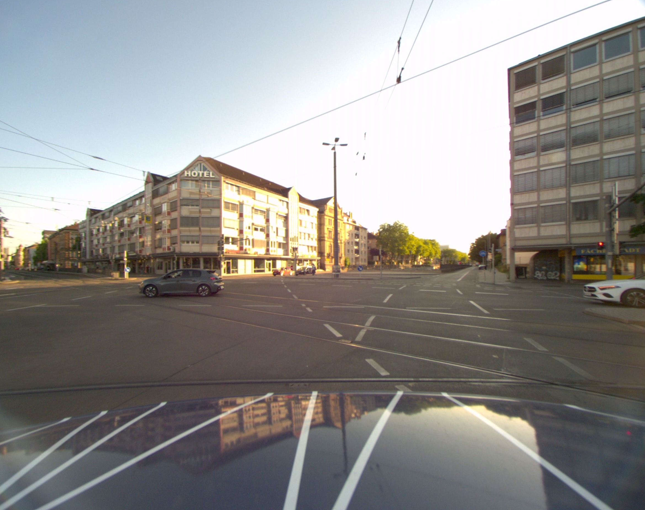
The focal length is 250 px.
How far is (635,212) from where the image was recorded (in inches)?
772

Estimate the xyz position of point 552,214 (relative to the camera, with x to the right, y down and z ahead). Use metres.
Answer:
(19.41, -3.41, 22.25)

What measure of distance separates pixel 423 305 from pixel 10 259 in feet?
139

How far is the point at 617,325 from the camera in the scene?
6.78m

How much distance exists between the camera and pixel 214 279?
12543mm

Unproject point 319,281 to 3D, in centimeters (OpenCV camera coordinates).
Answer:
(-42, 249, 2353)

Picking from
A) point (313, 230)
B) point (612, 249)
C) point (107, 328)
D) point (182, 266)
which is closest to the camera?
point (107, 328)

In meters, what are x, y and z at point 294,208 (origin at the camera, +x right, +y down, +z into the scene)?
(-6.75, -10.40, 57.44)

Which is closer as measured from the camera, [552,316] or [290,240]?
[552,316]

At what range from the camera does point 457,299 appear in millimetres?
12329

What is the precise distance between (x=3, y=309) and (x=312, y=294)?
41.6ft

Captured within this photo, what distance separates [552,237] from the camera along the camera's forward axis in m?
22.2

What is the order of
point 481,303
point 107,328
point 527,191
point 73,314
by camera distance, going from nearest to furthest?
1. point 107,328
2. point 73,314
3. point 481,303
4. point 527,191

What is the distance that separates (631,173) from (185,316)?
3094 centimetres

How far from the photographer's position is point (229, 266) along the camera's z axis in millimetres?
52041

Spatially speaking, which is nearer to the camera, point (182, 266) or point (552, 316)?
point (552, 316)

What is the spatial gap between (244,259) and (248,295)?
33439 millimetres

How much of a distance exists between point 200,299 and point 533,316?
13.5 meters

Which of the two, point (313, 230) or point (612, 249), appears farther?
point (313, 230)

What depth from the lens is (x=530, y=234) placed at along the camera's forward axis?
23.1 metres

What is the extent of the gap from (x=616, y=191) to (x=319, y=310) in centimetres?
2592

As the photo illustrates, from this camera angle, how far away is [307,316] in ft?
26.8

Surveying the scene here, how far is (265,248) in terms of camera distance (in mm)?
49976
